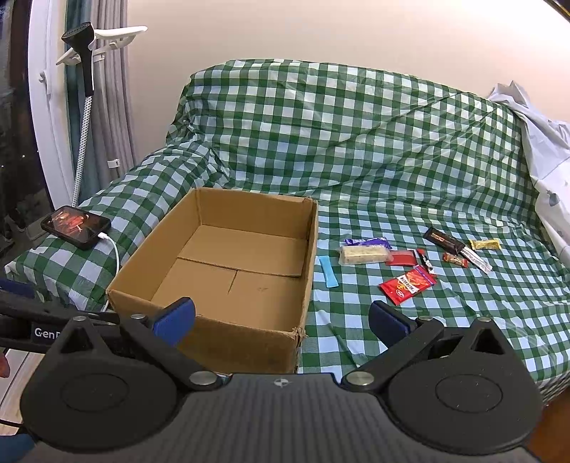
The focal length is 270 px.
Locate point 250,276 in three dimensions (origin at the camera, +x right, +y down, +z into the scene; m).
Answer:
(-0.060, 0.073, 0.502)

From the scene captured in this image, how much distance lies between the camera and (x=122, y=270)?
34.7 centimetres

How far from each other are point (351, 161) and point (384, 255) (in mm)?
325

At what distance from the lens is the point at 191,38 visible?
75.7 cm

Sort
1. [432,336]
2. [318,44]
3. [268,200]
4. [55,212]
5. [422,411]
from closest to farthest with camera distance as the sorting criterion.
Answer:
[422,411]
[432,336]
[55,212]
[268,200]
[318,44]

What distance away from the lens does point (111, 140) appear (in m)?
0.78

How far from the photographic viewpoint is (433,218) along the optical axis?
747 mm

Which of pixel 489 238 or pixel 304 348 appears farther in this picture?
pixel 489 238

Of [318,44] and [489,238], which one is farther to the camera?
[318,44]

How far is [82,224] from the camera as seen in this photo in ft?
1.18

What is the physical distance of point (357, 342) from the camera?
0.41m

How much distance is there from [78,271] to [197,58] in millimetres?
885

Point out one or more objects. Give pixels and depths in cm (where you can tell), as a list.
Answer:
- phone [76,226]: 35.4 cm
- black bar [444,239]: 62.9 cm
- pale wafer bar [362,254]: 57.6 cm
- garment steamer pole [87,109]: 60.1 cm
- white cloth [545,150]
- yellow candy [485,244]: 61.5 cm

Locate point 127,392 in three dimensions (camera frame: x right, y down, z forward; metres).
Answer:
(-0.035, 0.035, 0.045)

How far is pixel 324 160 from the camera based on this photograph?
30.37 inches

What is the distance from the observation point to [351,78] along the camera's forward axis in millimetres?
687

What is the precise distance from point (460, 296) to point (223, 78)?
2.920ft

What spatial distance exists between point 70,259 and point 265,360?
328 millimetres
